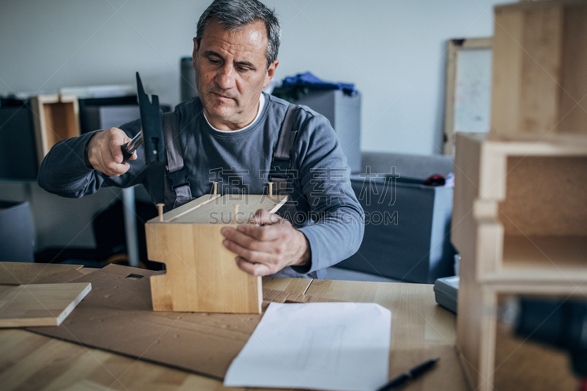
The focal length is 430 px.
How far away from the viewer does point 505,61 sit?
567mm

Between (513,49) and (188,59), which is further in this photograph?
(188,59)

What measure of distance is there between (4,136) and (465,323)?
276 cm

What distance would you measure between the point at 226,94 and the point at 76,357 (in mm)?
806

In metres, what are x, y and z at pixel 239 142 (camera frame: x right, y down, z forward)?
(-0.17, -0.16, 1.33)

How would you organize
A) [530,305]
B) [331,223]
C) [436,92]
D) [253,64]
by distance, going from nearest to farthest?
[530,305] < [331,223] < [253,64] < [436,92]

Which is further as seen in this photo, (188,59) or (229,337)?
(188,59)

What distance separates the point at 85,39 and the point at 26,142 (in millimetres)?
858

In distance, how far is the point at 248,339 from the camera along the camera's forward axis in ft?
2.36

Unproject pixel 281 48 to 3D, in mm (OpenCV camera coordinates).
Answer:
(-74, -876, 2565)

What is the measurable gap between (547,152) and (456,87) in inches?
78.1

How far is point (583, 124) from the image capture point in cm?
55

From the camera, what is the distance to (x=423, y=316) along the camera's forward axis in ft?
2.67

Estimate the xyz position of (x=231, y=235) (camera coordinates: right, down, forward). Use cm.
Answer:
(-11, 7, 78)

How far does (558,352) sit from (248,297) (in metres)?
0.50

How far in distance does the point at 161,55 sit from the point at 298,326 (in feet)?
8.17

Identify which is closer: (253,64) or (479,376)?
(479,376)

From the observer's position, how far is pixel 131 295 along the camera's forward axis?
902mm

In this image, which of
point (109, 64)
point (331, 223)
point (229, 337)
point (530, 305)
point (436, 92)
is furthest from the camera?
point (109, 64)

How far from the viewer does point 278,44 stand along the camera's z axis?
137 cm

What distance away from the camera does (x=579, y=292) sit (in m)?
0.52

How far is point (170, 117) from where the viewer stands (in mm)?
1376

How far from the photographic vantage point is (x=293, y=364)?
0.65 meters
